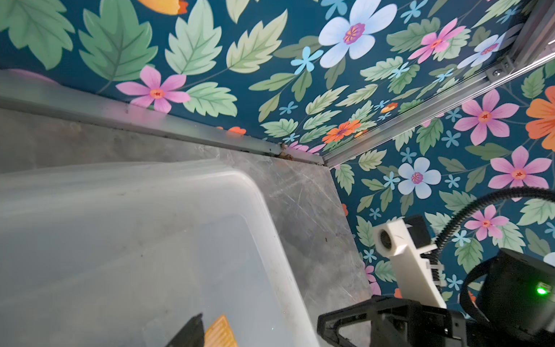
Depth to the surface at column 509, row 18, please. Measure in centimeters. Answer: 33.8
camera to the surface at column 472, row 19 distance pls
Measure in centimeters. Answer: 31.4
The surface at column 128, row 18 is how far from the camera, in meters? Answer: 0.186
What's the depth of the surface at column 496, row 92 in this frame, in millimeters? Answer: 468
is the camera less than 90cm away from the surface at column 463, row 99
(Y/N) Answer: Y
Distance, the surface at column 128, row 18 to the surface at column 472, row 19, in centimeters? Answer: 39.1
